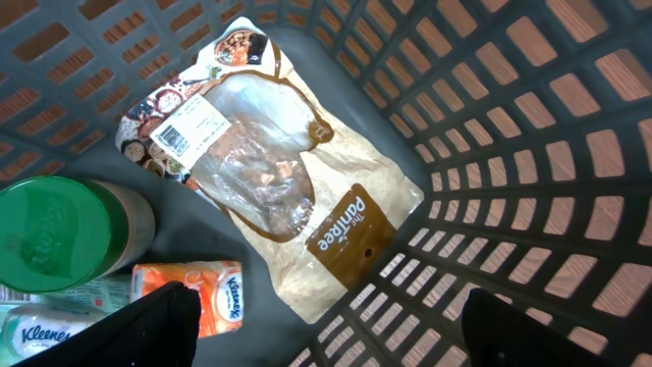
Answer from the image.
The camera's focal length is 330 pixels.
<question>so is the basket at pixel x=505, y=83 left of the tool tip or what</question>
<answer>no</answer>
<question>sideways and vertical correction to aim the gripper at the white barcode label at pixel x=196, y=125? Answer in a sentence.</question>
<answer>Adjust 9.9 cm to the left and 0.1 cm up.</answer>
<question>How far off is the orange packet at pixel x=214, y=278 from the hand's fingertips? Tell me briefly.</question>
<answer>About 17.5 cm straight-line.</answer>
<question>How big a vertical shift, in the gripper's frame, aims the gripper at the basket at pixel x=505, y=83? Tell me briefly.</question>
<answer>Estimate: 4.2 cm up.</answer>
<question>How far past the fingertips, in the pointing direction, is the white barcode label at pixel x=196, y=125? Tell me briefly.</question>
<answer>17.5 cm in the pointing direction.</answer>
<question>How far to go forward till I'm level with the basket at pixel x=505, y=83? Tell me briefly.</question>
<answer>12.1 cm or so.</answer>
